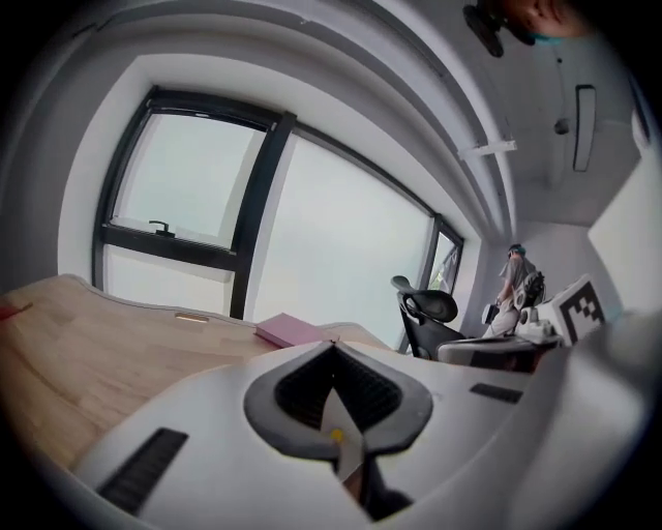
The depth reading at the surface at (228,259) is 70.2 centimeters.
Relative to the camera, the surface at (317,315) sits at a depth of 108.1 centimeters.
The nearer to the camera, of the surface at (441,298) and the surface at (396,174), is the surface at (441,298).
